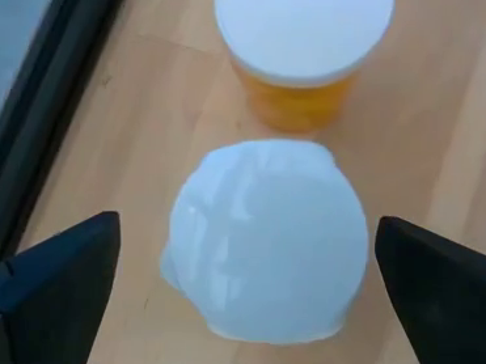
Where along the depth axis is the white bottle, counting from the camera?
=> Around 9.4 cm.
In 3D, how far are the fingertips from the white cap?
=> I estimate 5.9 cm.
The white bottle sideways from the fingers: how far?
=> Maybe 0.2 cm to the right.
